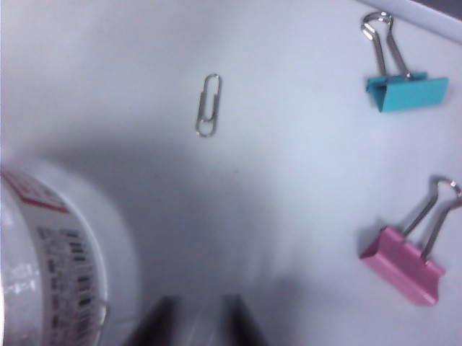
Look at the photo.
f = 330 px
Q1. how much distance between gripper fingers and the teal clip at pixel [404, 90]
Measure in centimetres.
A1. 10.6 centimetres

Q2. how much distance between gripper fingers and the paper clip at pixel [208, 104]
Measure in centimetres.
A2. 7.7 centimetres

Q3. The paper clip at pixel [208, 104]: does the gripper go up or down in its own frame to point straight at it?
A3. up

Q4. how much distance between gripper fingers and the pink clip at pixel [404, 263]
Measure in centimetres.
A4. 7.2 centimetres

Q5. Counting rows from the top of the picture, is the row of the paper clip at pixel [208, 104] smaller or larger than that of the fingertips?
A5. smaller

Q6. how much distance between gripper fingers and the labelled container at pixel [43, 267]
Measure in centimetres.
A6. 4.3 centimetres

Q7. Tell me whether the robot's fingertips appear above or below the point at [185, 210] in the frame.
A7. below

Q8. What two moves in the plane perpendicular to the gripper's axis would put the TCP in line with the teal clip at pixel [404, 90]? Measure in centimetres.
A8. 7.3 centimetres right / 4.2 centimetres up

